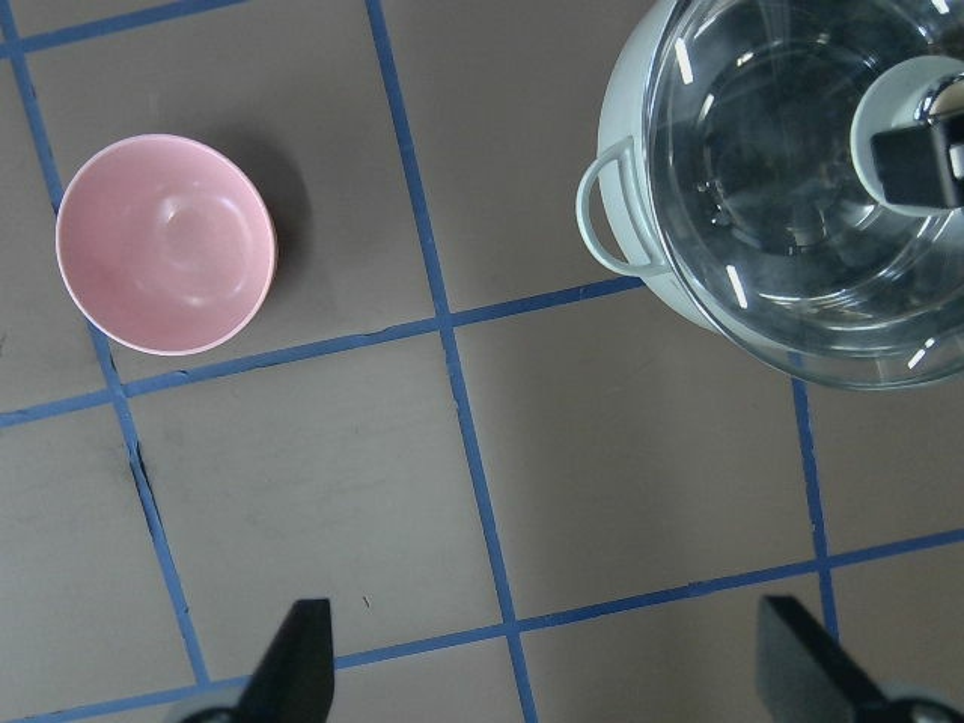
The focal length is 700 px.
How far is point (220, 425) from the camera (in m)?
0.50
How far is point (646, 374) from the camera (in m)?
0.50
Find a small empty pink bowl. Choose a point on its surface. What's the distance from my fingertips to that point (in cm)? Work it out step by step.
Where the fingertips would meet: at (539, 614), depth ≈ 16.0 cm
Small empty pink bowl: at (167, 243), depth ≈ 47.4 cm
Ahead = object depth - fingertip depth = 47.4 - 16.0 = 31.4 cm
Right of the fingertips ≈ -23.0 cm
Down from the fingertips ≈ -13.8 cm
Distance = √(ahead² + right² + down²) = √(31.4² + (-23.0)² + (-13.8)²) = 41.3 cm
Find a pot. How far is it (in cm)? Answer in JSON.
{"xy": [618, 211], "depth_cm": 40.7}
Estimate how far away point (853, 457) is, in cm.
51.1
